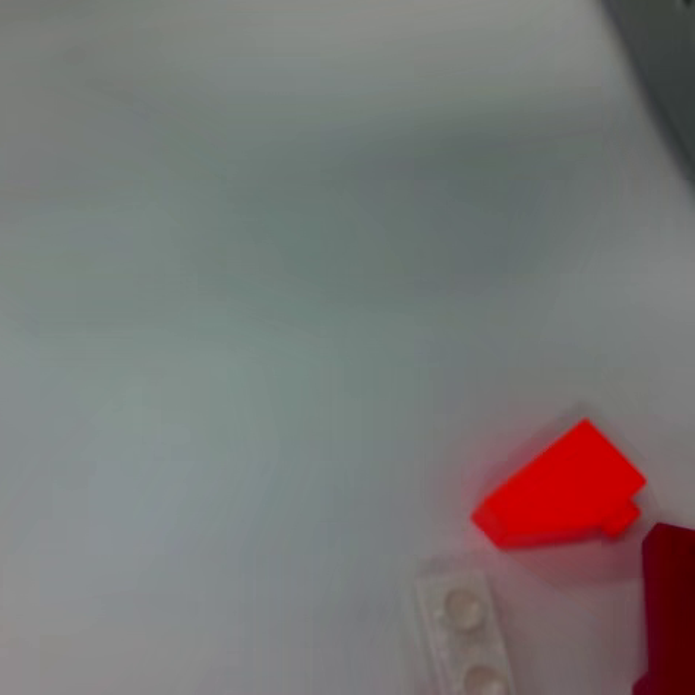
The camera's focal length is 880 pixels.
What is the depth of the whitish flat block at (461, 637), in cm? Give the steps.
True size ~ 1.6 cm
Opposite edges: (426, 647), (498, 627)
Size in pixels = sqrt((498 - 426)**2 + (647 - 627)**2) = 75 px
Distance from the camera = focal length * true size / size in pixels = 880 * 1.6 / 75 = 18.8 cm
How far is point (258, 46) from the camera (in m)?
0.279
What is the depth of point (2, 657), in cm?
20.6
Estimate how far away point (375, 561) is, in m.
0.212
